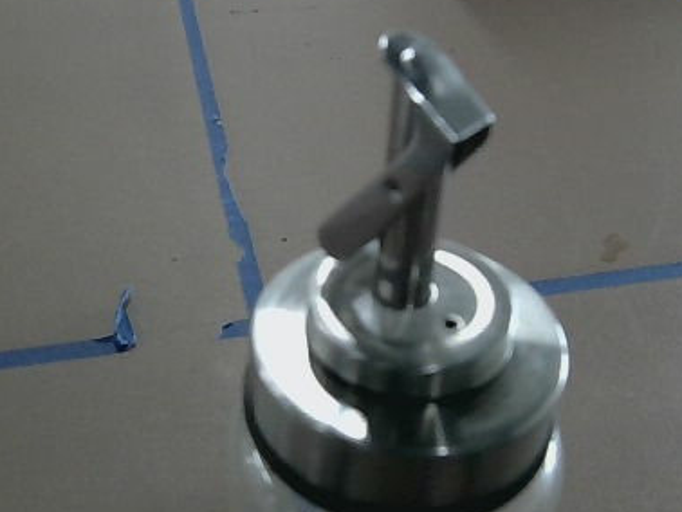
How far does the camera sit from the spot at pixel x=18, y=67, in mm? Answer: 536 millimeters.
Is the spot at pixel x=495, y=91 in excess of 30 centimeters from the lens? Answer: Yes.
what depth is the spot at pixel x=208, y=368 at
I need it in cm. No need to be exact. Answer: 35 centimeters.
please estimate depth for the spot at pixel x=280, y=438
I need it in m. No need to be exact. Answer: 0.12 meters.
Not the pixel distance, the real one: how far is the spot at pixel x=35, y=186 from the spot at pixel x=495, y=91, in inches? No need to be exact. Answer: 11 inches.
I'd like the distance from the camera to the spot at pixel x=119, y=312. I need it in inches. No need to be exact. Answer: 14 inches.
